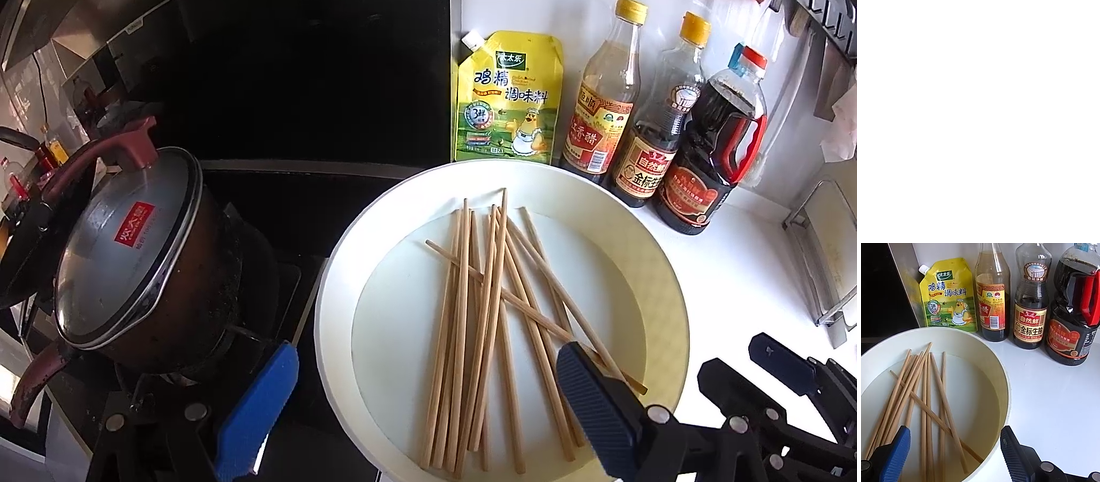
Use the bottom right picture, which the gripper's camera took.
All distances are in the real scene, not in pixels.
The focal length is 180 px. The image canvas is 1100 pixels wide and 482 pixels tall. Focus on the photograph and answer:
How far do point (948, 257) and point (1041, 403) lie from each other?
34.1cm

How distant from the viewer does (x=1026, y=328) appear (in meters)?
0.338

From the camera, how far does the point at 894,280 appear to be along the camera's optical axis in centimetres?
31.1

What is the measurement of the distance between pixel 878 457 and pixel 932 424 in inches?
7.31

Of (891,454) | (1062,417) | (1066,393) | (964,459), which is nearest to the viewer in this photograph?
(891,454)

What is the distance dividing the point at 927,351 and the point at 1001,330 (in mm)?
156

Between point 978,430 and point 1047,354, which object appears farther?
point 1047,354

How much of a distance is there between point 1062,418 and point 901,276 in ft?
1.280

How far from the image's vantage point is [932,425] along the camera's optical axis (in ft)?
0.817

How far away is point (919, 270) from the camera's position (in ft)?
1.176

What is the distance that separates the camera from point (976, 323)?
0.415 metres

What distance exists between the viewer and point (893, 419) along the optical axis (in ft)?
0.822

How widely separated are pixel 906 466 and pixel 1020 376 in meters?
0.247

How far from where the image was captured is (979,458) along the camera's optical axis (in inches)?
8.20

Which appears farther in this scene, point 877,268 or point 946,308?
point 946,308

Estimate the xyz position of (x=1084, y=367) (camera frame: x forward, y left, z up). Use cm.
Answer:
(33.7, -21.7, -0.4)

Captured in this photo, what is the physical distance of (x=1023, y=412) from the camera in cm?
28.2

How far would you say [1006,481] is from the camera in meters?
0.210

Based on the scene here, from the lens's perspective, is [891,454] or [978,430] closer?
[891,454]

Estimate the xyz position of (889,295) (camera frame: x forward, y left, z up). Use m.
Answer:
(0.340, 0.187, 0.151)

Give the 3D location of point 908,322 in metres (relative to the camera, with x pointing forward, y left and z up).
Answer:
(0.393, 0.162, 0.097)

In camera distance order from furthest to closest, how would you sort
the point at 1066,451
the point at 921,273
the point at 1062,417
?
the point at 921,273
the point at 1062,417
the point at 1066,451

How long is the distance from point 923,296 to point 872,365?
19.5 centimetres
